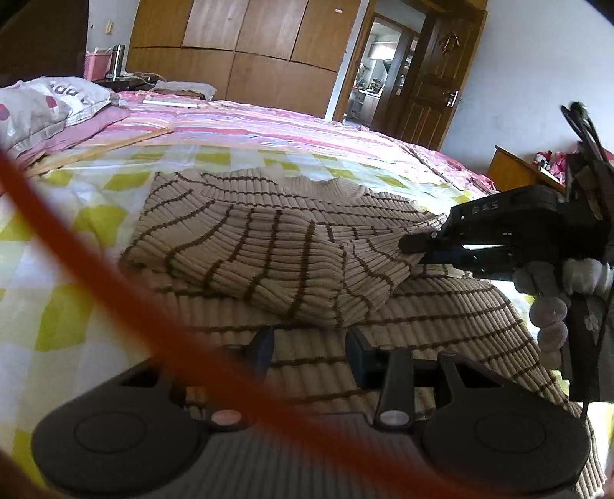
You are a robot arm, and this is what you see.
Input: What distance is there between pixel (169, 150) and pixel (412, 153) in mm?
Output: Just about 931 mm.
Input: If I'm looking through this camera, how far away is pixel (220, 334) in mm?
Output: That's 165 mm.
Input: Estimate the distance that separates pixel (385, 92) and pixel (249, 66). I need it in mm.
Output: They're about 2735 mm apart.
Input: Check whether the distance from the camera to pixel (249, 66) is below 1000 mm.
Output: no
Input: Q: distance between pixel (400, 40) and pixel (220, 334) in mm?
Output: Around 4941 mm.
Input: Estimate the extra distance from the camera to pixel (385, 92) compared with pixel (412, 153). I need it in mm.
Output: 2595 mm, approximately.
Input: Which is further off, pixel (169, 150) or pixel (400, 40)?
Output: Farther: pixel (400, 40)
